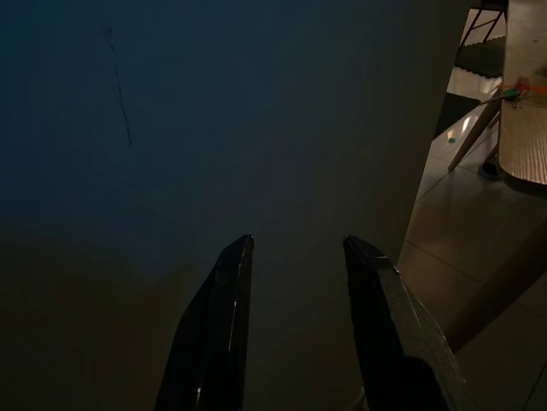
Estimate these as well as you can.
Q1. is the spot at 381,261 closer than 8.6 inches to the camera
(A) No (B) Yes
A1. (B)

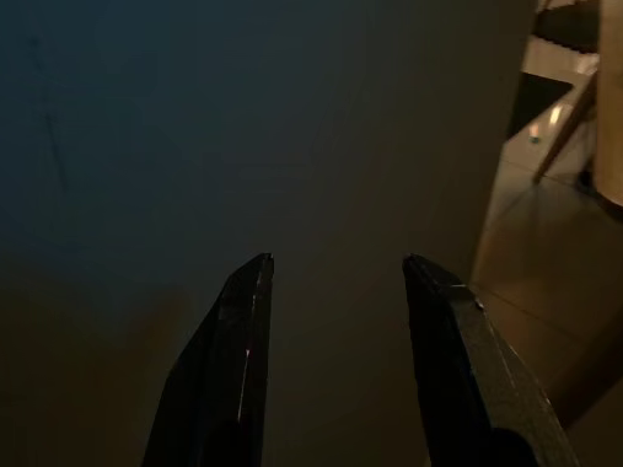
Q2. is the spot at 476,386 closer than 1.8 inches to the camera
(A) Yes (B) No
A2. (B)

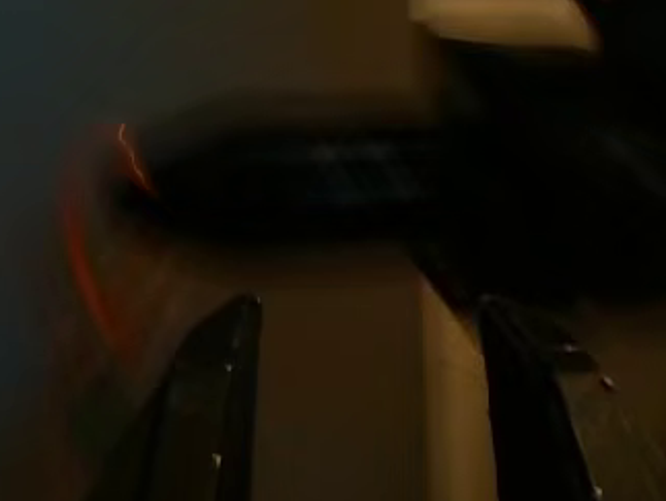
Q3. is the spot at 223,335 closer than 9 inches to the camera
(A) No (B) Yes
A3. (B)

